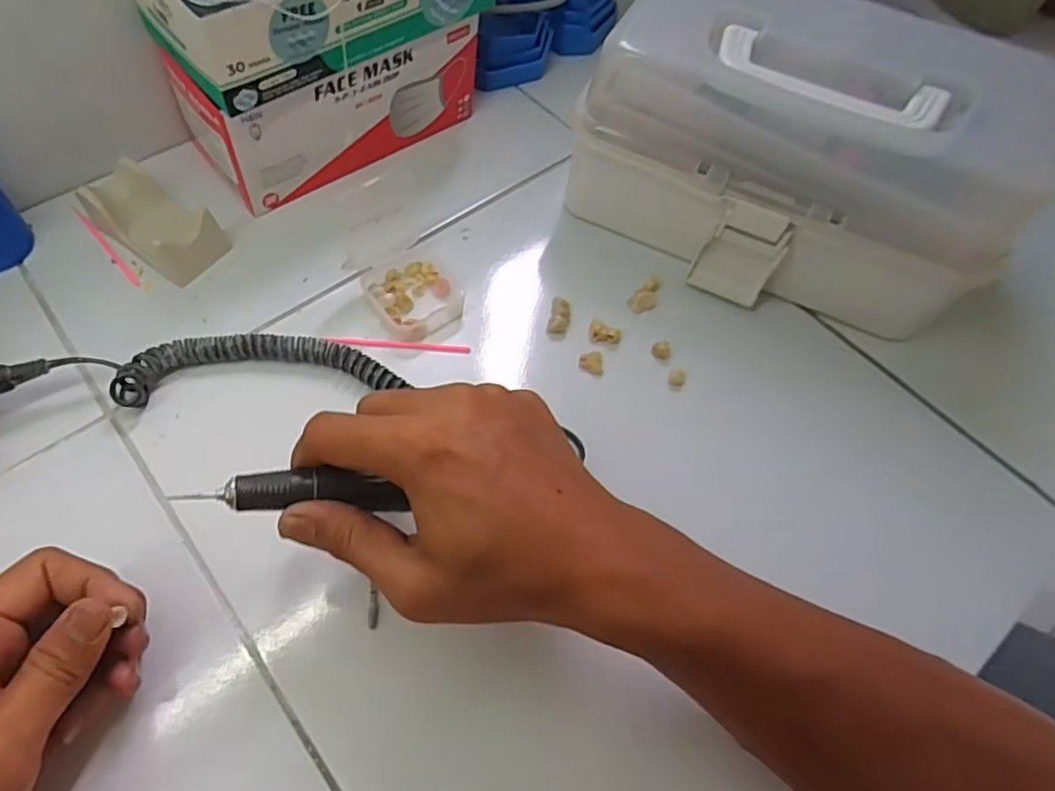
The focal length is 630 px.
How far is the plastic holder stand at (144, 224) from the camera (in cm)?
44.1
